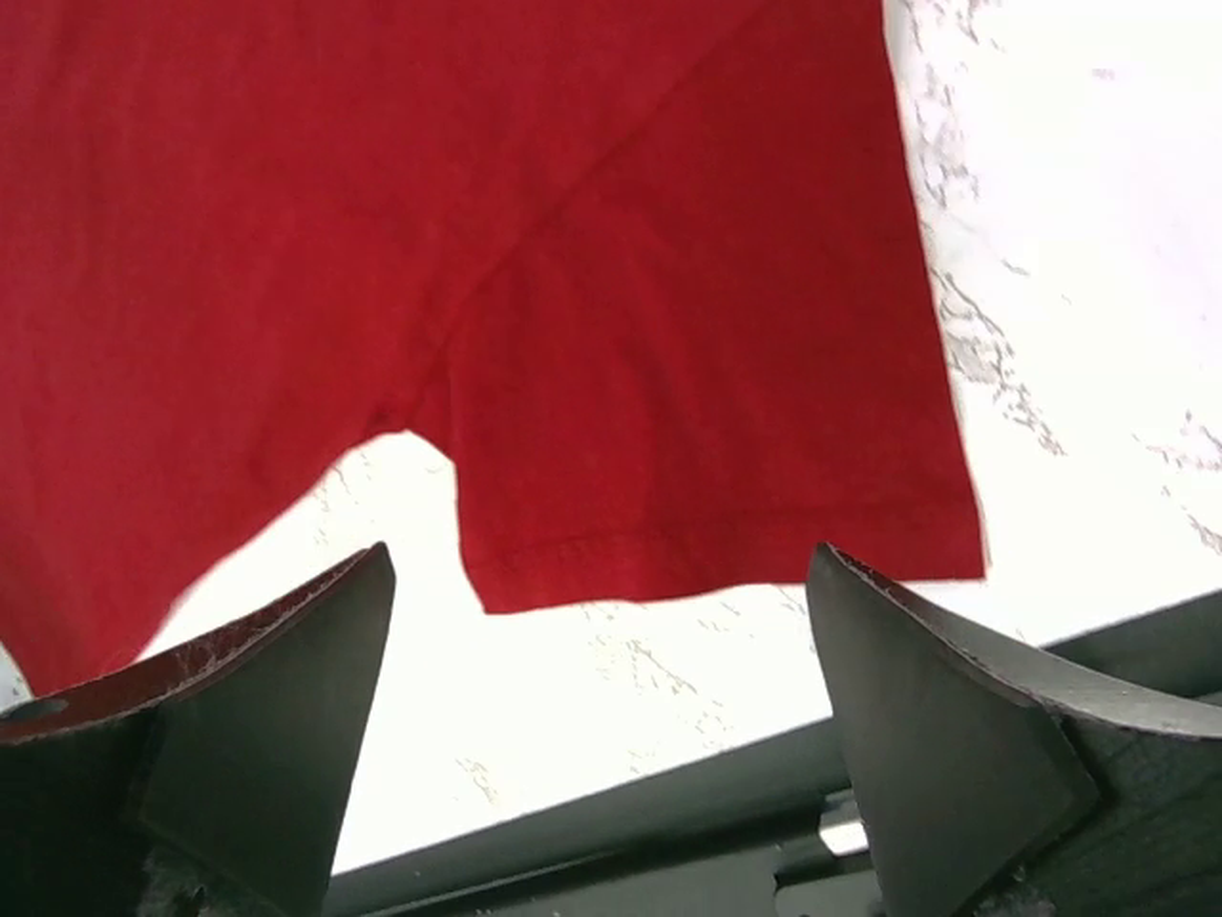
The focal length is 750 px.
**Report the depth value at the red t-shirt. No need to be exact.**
0.24 m

